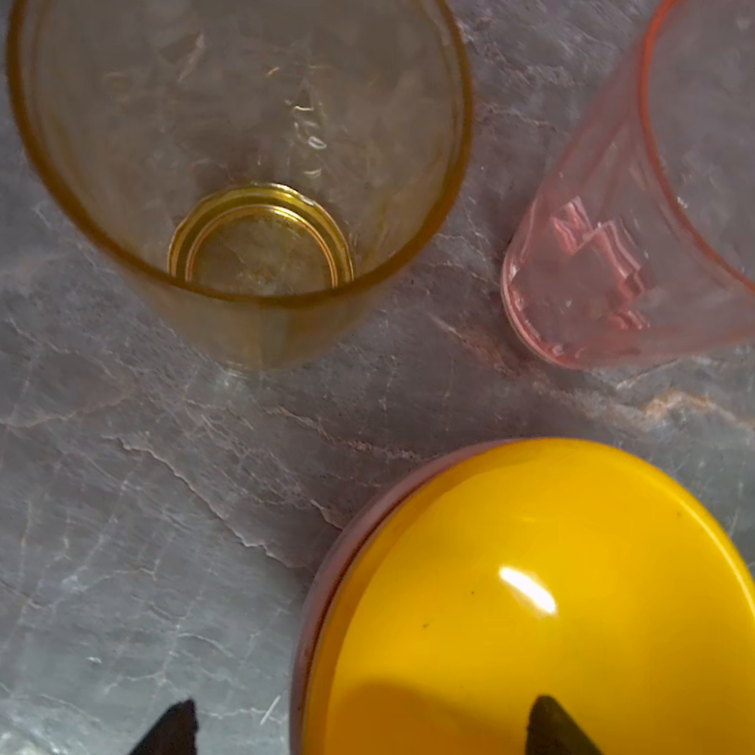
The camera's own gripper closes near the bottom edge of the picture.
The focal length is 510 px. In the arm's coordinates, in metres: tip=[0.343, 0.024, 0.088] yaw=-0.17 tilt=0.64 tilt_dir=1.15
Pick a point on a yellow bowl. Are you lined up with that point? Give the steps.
Yellow bowl: pixel (544, 616)
Where the gripper would land if lowered straight down: (314, 638)
Offset right in the image ≈ 0.065 m
Offset up in the image ≈ 0.010 m
Image right, in the arm's axes = (cos(yaw), sin(yaw)) = (cos(-0.17), sin(-0.17)) = (0.986, -0.169)
Image up, in the arm's axes = (-sin(yaw), cos(yaw)) = (0.169, 0.986)
Move = offset right · image right + offset up · image up = 0.065 · (0.986, -0.169) + 0.010 · (0.169, 0.986) = (0.066, -0.001) m
Target = tip + move = (0.343, 0.024) + (0.066, -0.001) = (0.409, 0.023) m
Distance to move = √(0.066² + (-0.001)²) = 0.066 m
Lined up (within 0.02 m)? 0.066 ≥ 0.02, so no
